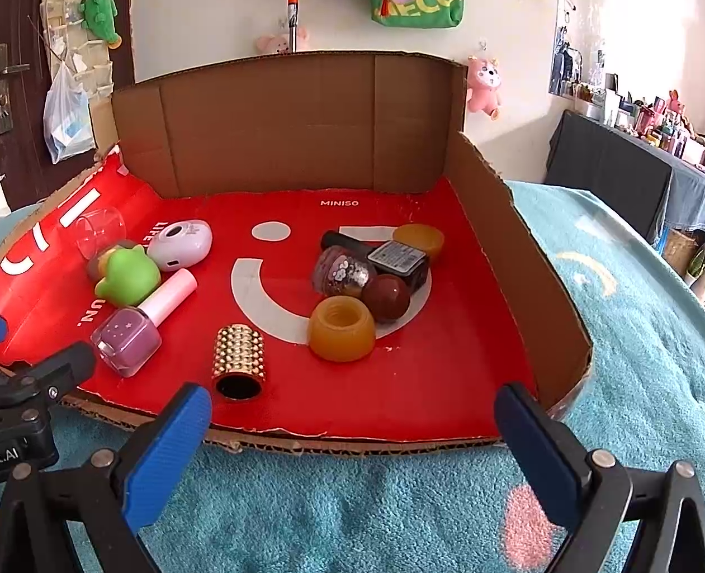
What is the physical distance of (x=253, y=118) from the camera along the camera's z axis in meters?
0.286

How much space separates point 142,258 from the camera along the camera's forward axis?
0.627ft

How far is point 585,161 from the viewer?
1063 mm

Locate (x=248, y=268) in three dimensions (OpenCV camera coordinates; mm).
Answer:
(-73, -13, 233)

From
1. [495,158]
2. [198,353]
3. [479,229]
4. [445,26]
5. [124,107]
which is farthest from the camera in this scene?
[495,158]

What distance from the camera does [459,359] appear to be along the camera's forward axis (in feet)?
0.571

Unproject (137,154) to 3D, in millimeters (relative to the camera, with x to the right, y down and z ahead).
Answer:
(-236, -145, 302)

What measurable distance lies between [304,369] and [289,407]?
0.024 metres

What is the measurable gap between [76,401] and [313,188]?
0.911 feet

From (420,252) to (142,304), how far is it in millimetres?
177

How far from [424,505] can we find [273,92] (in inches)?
12.70

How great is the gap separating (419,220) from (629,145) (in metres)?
1.107

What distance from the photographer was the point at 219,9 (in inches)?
35.64

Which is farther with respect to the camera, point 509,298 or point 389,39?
point 389,39

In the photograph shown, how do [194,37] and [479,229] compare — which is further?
[194,37]

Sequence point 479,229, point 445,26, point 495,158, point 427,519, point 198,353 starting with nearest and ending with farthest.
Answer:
point 427,519
point 198,353
point 479,229
point 445,26
point 495,158

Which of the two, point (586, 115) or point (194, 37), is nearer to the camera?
point (194, 37)

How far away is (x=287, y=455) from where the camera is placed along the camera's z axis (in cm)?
13.6

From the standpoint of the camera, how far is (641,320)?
0.651 feet

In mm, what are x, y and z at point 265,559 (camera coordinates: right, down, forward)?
(-33, 106, 98)

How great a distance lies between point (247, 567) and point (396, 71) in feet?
1.130

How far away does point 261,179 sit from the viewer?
32.5 cm

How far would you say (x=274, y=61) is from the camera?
250 mm
